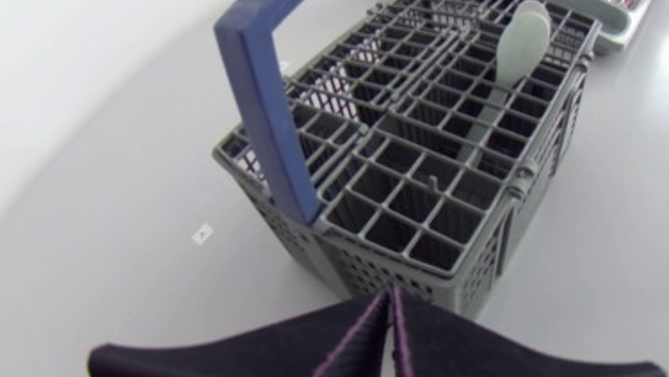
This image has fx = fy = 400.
Quick sanity check: the point at 134,331 more than 12cm out from the camera? Write 1 for yes and 0 for no.
1

Determine whether the point at 173,136 or the basket near 388,223 is closer to the camera.
The basket near 388,223.

How far does the camera sit from the point at 440,50? Round it.
Approximately 21cm.

Between the basket near 388,223 and the point at 440,50, how far is it? Round it.
Approximately 11cm.

i need the depth for the point at 378,36
Round it.
Approximately 24cm.

